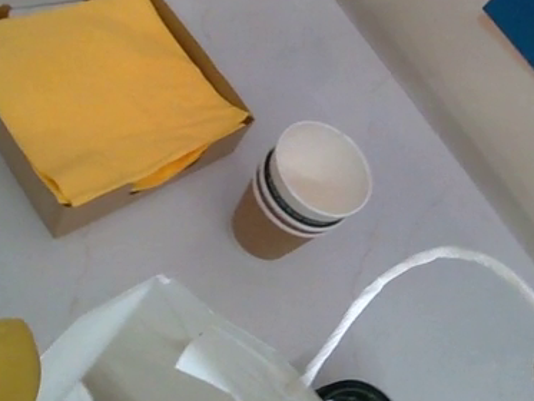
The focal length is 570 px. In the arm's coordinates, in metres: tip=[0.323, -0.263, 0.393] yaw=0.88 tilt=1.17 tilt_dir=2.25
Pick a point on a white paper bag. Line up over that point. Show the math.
White paper bag: at (193, 397)
Spot straight below the gripper: below the picture
Gap right in the picture ≈ 0.044 m
Gap up in the picture ≈ 0.042 m
Picture right, in the arm's axes = (cos(yaw), sin(yaw)) = (cos(0.88), sin(0.88)) = (0.637, 0.771)
Picture up, in the arm's axes = (-sin(yaw), cos(yaw)) = (-0.771, 0.637)
Move = gap right × picture right + gap up × picture up = 0.044 × (0.637, 0.771) + 0.042 × (-0.771, 0.637) = (-0.004, 0.061) m
Goal = tip + move = (0.323, -0.263) + (-0.004, 0.061) = (0.319, -0.202) m
Length of the move = √((-0.004)² + 0.061²) = 0.061 m
Lined up before the move (within 0.02 m)? 0.061 ≥ 0.02, so no
